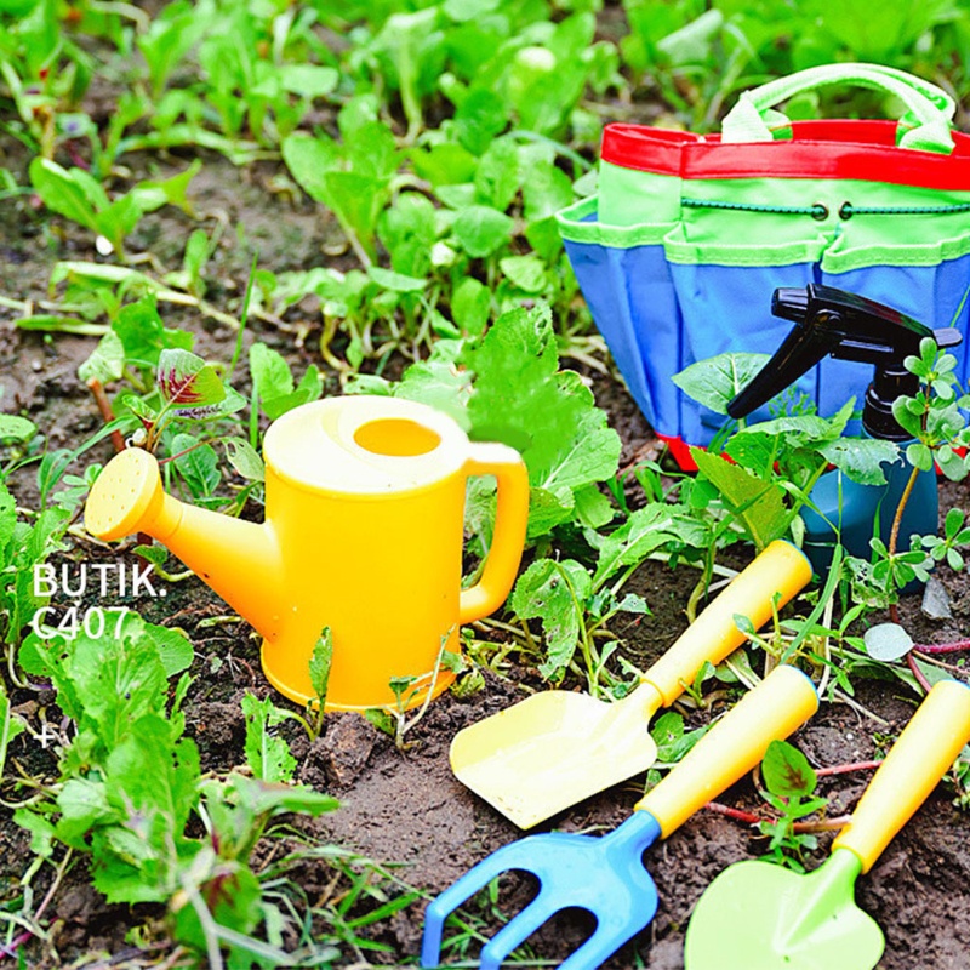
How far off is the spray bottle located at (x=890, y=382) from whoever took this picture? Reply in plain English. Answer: In camera coordinates, the spray bottle located at (x=890, y=382) has a depth of 97.4 centimeters.
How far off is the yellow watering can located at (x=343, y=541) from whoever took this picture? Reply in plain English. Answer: In camera coordinates, the yellow watering can located at (x=343, y=541) has a depth of 90.1 centimeters.
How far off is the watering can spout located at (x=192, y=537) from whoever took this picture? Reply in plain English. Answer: In camera coordinates, the watering can spout located at (x=192, y=537) has a depth of 91.7 centimeters.
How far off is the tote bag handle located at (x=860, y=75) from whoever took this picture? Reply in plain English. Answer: In camera coordinates, the tote bag handle located at (x=860, y=75) has a depth of 107.3 centimeters.
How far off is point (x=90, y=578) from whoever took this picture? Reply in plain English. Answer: In camera coordinates, point (x=90, y=578) has a depth of 104.5 centimeters.
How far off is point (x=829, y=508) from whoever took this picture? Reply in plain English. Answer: In camera coordinates, point (x=829, y=508) has a depth of 102.3 centimeters.
